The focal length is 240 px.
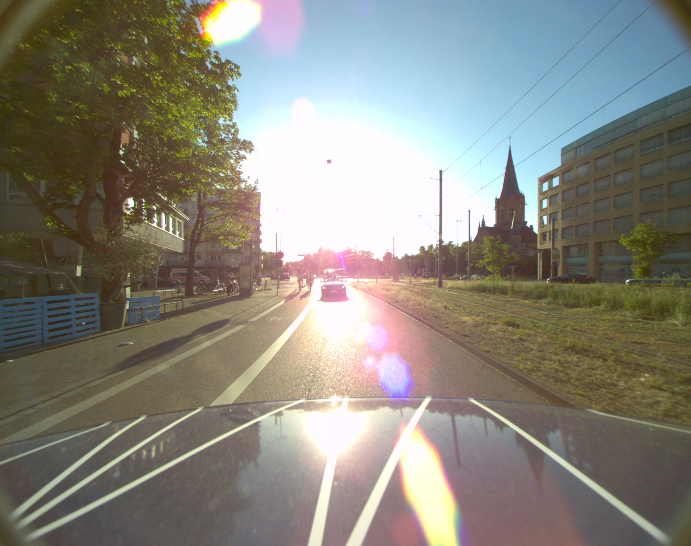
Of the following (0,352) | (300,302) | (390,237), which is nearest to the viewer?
(0,352)

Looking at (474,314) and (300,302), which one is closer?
(474,314)

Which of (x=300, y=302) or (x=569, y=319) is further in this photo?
(x=300, y=302)

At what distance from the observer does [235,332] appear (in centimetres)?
741

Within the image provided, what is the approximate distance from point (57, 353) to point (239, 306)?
24.9ft

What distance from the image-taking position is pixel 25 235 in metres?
14.7

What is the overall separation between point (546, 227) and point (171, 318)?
6416cm

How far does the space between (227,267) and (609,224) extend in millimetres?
73787

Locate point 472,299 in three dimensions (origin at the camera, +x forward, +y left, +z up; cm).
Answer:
(1351, -700, -134)

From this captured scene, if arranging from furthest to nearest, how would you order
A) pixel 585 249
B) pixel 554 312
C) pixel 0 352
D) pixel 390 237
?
pixel 585 249, pixel 390 237, pixel 554 312, pixel 0 352

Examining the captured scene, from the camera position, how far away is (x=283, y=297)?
1697 cm

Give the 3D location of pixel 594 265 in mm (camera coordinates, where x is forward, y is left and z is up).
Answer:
(40908, -41717, 1692)

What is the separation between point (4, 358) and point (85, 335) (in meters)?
1.64

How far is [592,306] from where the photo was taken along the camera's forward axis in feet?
30.5

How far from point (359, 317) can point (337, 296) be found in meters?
7.89

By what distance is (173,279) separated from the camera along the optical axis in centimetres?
3508

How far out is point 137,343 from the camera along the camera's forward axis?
19.8ft

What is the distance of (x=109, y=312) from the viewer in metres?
6.41

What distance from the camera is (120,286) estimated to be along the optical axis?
7.10 metres

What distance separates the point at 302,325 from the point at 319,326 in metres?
0.62

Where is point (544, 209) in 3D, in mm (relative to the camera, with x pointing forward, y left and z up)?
(50844, -41341, 13731)

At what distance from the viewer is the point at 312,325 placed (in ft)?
26.4

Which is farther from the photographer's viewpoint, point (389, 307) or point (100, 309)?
point (389, 307)
